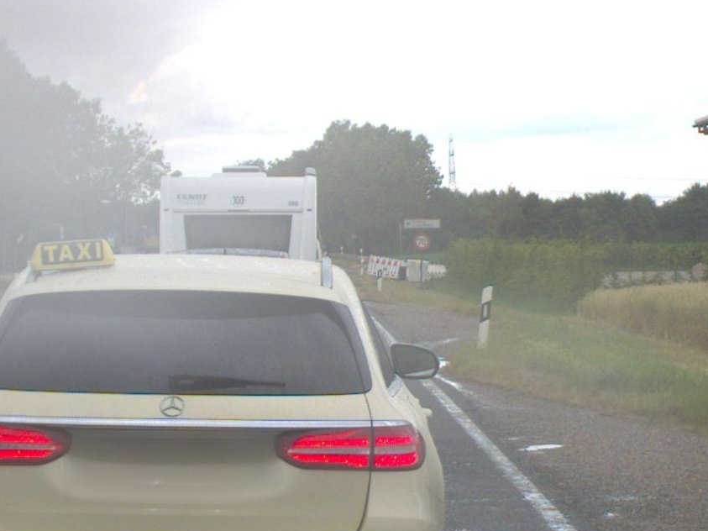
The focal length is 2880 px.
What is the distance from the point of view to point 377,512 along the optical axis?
8.98 metres

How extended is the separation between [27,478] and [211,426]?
0.60m

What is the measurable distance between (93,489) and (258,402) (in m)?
0.58

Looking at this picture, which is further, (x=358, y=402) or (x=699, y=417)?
(x=699, y=417)

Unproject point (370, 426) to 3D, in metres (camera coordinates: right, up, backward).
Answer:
(0.05, -0.50, -9.04)

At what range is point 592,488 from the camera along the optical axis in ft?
62.6

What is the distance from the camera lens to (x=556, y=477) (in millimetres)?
18825

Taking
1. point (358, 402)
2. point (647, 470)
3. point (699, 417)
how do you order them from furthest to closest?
point (699, 417), point (647, 470), point (358, 402)

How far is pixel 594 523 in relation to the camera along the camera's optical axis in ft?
52.0

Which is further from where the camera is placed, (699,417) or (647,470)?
(699,417)

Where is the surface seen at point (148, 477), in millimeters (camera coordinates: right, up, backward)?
(-642, -657, -8976)

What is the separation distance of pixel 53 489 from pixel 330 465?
0.87 meters

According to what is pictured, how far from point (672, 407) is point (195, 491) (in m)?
18.4

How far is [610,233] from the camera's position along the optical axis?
74.2 m

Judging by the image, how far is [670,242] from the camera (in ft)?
233

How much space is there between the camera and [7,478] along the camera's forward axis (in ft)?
29.4

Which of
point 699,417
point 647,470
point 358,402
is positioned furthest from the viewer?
point 699,417

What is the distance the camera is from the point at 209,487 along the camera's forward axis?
355 inches

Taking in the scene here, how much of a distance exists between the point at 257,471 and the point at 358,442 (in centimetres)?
35

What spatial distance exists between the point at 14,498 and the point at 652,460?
1272 centimetres

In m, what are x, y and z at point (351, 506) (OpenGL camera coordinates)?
(-0.01, -0.75, -9.00)

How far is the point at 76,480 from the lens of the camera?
8960 mm
